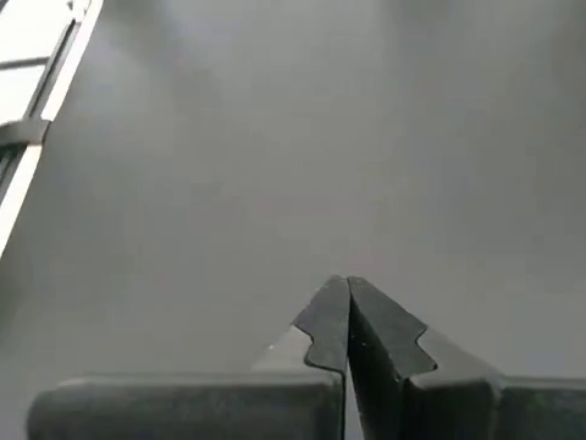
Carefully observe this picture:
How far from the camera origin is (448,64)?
286mm

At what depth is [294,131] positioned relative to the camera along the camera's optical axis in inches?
11.12

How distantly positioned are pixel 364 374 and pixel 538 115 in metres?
0.24

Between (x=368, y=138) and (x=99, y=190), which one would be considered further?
(x=99, y=190)

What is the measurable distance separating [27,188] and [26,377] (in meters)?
0.14

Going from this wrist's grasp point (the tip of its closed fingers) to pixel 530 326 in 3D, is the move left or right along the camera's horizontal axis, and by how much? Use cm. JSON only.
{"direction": "right", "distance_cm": 10.3}

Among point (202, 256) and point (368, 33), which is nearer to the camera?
point (202, 256)

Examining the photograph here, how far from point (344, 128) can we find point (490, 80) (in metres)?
0.11

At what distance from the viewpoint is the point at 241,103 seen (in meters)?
0.31

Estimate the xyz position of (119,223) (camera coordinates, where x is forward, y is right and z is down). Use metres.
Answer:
(0.273, -0.118, 0.002)

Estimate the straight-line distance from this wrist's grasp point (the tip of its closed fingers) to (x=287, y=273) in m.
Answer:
0.12

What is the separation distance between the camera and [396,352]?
2.52 inches

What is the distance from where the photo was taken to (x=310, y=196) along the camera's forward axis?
25.3 cm

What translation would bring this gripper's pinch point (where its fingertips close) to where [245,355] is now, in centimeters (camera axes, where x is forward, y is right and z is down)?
(10.4, -4.1, 5.3)

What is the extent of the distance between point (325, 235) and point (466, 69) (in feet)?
0.54

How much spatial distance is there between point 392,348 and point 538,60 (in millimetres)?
293

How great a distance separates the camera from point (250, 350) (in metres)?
0.21

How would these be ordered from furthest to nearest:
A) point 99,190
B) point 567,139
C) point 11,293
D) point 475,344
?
point 99,190, point 11,293, point 567,139, point 475,344

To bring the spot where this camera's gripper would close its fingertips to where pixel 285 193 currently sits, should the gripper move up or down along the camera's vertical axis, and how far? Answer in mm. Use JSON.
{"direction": "up", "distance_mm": 36}

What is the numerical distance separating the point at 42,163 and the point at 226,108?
5.98 inches

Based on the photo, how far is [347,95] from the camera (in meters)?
0.29

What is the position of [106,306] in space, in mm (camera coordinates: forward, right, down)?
(244, -113, 52)

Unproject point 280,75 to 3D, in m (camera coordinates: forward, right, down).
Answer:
(0.315, -0.010, -0.115)

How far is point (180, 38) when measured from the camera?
0.36m

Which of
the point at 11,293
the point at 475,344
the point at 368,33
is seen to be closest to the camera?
the point at 475,344

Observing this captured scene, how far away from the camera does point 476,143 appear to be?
0.814 ft
